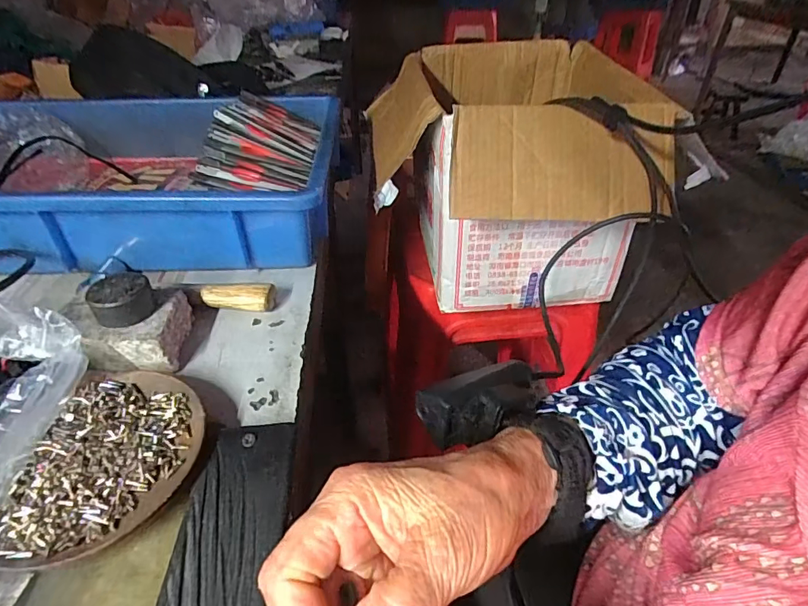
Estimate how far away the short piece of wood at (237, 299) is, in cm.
37.1
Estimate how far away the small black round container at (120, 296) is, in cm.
31.8
